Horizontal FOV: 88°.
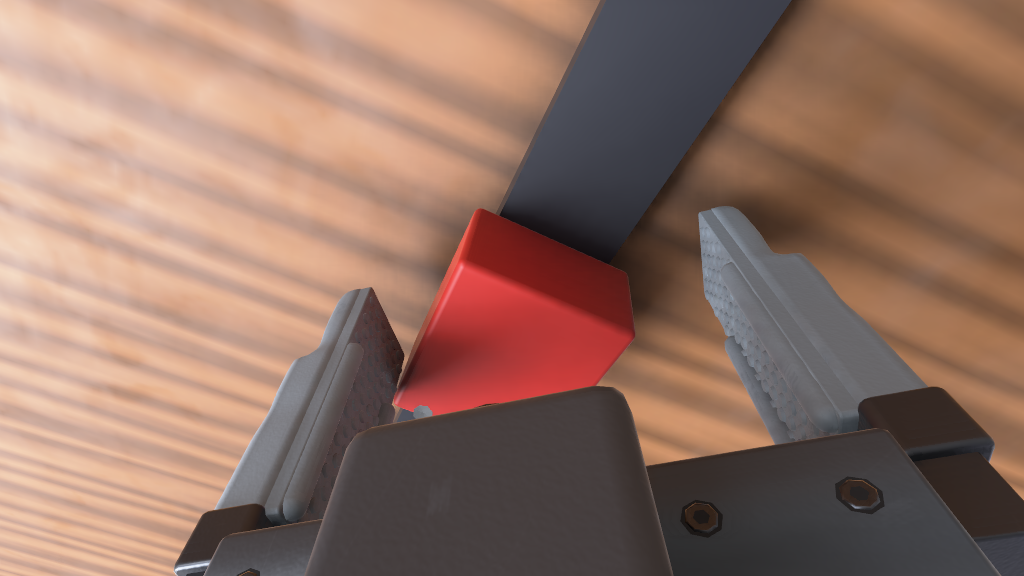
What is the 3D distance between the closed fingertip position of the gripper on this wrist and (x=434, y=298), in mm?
35

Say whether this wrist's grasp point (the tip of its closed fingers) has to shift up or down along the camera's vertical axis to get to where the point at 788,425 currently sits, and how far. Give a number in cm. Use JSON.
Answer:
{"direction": "down", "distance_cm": 2.7}

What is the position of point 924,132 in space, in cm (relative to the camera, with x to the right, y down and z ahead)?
(10.9, -4.1, 13.9)

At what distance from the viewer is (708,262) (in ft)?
0.464

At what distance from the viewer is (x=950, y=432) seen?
0.072m

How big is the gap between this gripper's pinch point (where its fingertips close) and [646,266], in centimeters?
3.9

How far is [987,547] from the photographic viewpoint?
6.4 centimetres

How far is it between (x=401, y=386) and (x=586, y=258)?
0.066 m

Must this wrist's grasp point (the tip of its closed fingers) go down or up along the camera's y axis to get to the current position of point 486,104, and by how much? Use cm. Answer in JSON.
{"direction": "up", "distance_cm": 5.1}

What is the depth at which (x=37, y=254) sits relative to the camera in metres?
0.195

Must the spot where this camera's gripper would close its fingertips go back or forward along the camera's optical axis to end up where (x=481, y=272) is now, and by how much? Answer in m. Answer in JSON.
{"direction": "back", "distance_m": 0.029}

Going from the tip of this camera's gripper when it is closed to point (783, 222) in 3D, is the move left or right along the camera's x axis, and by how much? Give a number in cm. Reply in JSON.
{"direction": "right", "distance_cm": 7.3}

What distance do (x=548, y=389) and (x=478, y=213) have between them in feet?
0.175

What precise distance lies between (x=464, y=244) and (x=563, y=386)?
0.161 feet

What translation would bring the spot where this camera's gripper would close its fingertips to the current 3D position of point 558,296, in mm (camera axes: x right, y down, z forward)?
(4, 2, -25)

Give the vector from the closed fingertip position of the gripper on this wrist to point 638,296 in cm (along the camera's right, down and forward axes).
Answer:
(3.5, 0.2, 2.1)

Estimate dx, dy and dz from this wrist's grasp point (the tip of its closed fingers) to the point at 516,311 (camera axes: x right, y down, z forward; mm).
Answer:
(-7, 6, -24)

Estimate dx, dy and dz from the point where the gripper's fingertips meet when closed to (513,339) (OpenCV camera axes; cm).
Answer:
(-0.8, 1.3, -1.8)

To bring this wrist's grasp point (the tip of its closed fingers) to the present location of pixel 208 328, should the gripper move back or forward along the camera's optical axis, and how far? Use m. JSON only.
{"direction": "forward", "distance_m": 0.051}

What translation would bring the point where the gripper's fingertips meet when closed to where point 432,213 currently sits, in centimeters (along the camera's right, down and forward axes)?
(-3.3, -2.4, 1.0)
